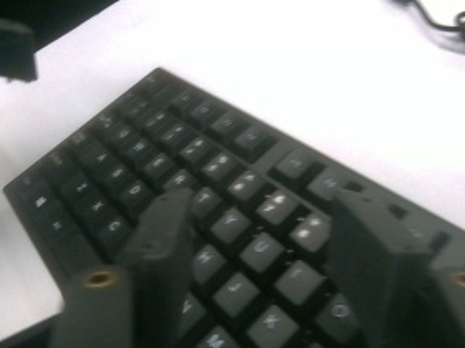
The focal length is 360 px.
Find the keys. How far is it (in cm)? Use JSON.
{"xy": [268, 259], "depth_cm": 13.9}
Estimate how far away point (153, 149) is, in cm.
19.5
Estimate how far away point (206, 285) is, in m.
0.141
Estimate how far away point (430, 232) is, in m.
0.129
